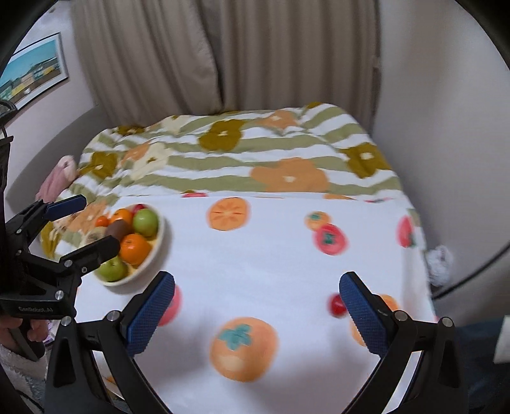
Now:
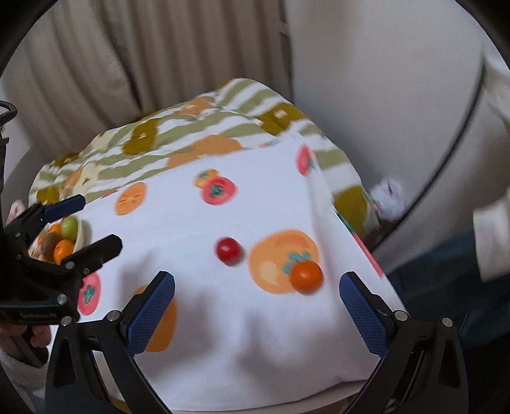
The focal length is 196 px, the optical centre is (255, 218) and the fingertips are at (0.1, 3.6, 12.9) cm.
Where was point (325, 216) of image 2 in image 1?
[419, 294]
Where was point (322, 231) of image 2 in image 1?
[411, 304]
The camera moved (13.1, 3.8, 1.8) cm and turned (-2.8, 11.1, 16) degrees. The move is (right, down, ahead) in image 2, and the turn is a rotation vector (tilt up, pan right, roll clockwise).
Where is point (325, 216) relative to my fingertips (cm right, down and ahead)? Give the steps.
Match in image 1: (419, 294)
Lens distortion: too large to triangulate
Estimated depth ≈ 21.4 cm
Right of the camera ≈ 8.0 cm
Down from the camera ≈ -0.2 cm
Offset = (right, down, depth) − fingertips = (8.0, -0.2, 21.4) − (0.1, 3.6, 12.9) = (7.9, -3.8, 8.5) cm
Between the fingers? no
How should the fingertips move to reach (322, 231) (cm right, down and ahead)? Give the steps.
Match in image 1: (411, 304)
Lens distortion: too large to triangulate
Estimated depth ≈ 21.9 cm
Right of the camera ≈ 7.8 cm
Down from the camera ≈ 1.5 cm
Offset = (right, down, depth) − fingertips = (7.8, 1.5, 21.9) − (0.1, 3.6, 12.9) = (7.7, -2.1, 9.0) cm
Between the fingers? no
